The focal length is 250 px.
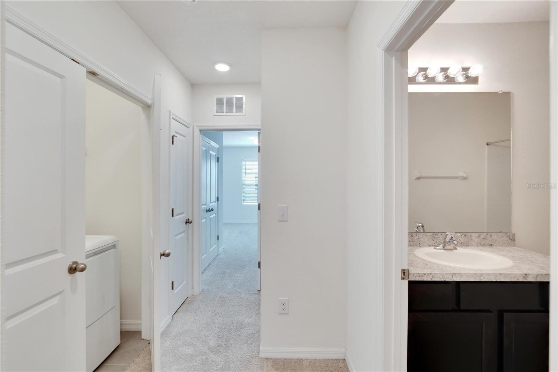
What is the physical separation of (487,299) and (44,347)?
2215 millimetres

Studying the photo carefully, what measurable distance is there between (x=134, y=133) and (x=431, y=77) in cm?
252

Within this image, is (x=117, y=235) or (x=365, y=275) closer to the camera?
(x=365, y=275)

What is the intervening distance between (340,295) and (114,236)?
2.05m

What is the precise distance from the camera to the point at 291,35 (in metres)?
1.96

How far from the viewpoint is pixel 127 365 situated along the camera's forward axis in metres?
1.91

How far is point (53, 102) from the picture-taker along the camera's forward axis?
1.22m

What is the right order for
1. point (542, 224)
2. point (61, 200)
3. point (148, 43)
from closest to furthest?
point (61, 200), point (542, 224), point (148, 43)

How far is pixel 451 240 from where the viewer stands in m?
1.71

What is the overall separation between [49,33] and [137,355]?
7.50ft

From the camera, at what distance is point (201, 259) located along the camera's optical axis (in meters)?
3.14

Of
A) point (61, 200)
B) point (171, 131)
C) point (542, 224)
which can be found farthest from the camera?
point (171, 131)

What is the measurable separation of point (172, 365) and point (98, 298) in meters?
0.75

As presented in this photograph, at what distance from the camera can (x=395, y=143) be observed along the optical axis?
4.07 feet

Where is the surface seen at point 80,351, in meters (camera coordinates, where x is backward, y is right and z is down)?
(-1.36, -1.10, 0.91)

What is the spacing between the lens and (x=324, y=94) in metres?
1.95

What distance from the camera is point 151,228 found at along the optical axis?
171 centimetres

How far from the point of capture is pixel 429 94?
72.2 inches

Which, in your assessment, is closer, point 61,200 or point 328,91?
point 61,200

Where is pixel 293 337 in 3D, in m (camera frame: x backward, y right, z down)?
(-1.95, 0.12, 1.20)

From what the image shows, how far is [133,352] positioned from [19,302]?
4.39 feet

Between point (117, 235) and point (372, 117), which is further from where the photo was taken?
point (117, 235)

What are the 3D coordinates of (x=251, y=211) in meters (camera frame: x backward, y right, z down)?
(-8.63, -0.97, 0.89)
